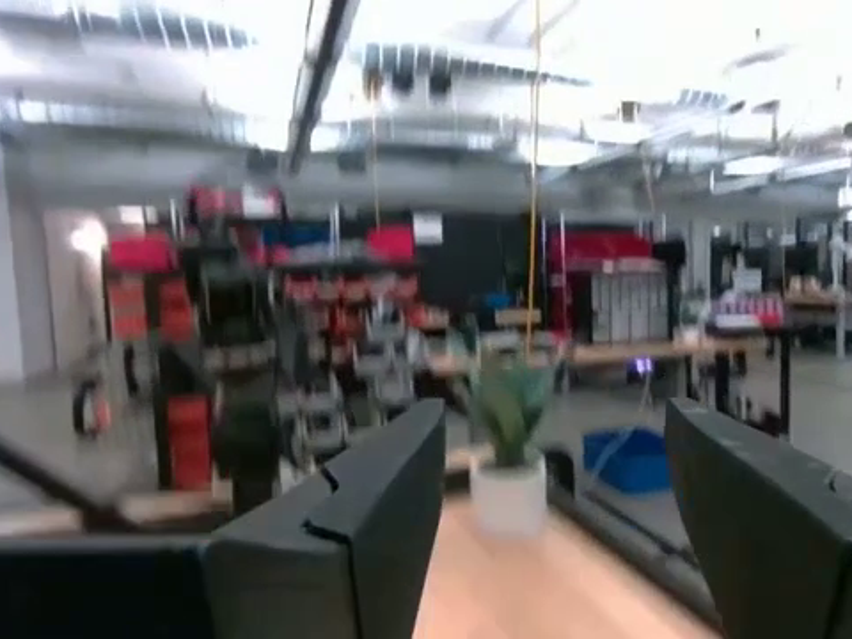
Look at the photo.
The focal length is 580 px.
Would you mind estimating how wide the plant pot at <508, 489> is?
9.0cm
